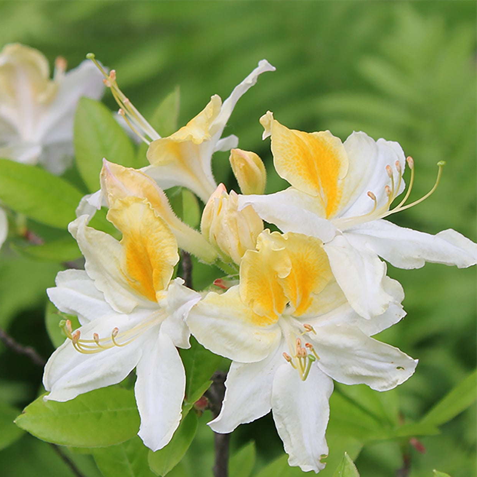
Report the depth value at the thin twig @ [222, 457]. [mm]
around 282 millimetres
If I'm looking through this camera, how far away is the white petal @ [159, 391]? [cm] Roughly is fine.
around 24 centimetres
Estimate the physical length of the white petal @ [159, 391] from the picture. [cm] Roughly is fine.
around 3 centimetres
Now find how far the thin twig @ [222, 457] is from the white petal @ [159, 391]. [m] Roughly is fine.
around 0.05 metres
